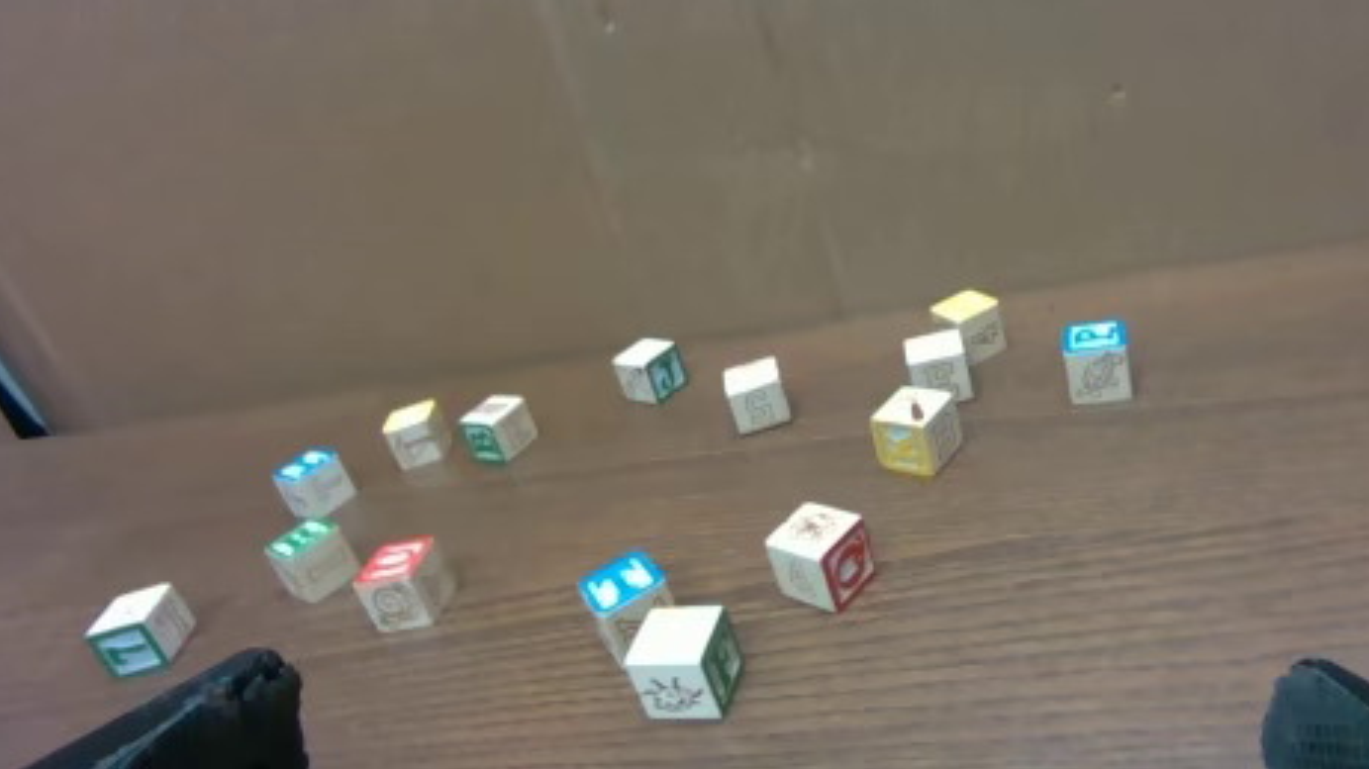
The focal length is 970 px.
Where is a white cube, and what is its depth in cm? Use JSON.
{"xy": [141, 633], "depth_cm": 47.3}
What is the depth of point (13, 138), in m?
0.802
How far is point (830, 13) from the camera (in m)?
0.571
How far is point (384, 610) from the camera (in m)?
0.452
